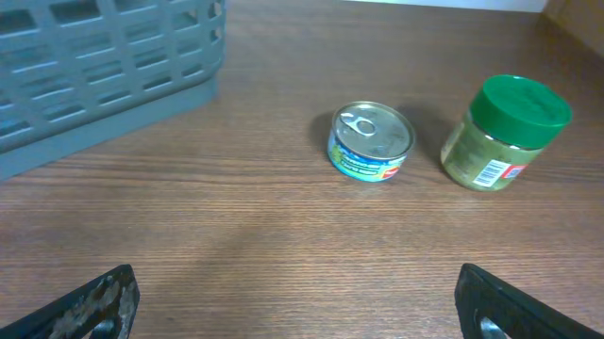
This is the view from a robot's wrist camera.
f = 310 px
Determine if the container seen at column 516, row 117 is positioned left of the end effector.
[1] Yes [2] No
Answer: [2] No
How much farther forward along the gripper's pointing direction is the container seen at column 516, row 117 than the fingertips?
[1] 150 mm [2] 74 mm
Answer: [1] 150 mm
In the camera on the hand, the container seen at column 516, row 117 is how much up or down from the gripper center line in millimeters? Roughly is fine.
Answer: Up by 12 mm.
